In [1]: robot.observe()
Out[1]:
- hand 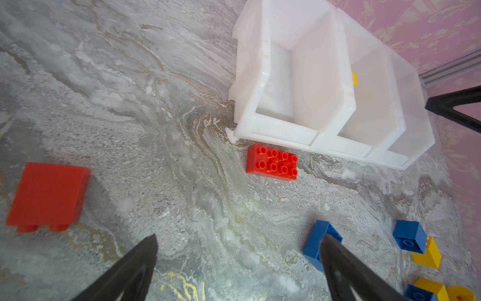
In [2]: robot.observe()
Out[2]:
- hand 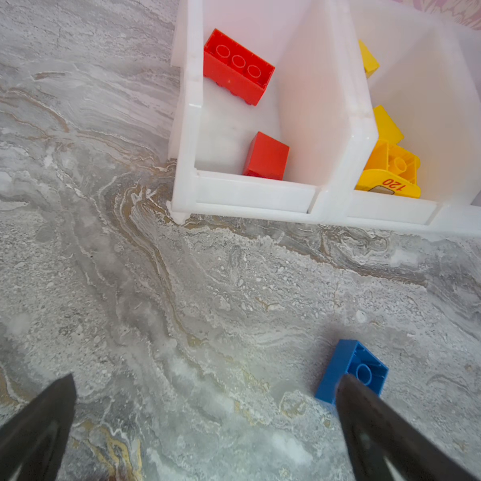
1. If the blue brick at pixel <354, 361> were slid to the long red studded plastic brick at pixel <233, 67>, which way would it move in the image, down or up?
up
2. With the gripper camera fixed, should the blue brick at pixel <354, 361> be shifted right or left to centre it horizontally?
left
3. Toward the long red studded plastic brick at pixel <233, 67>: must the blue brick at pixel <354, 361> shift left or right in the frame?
left
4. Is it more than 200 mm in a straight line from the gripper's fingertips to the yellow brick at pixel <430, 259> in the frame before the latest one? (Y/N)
Y
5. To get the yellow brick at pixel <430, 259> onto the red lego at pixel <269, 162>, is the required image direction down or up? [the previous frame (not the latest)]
up
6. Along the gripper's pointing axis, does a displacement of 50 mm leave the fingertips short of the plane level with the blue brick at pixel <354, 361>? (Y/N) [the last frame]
Y
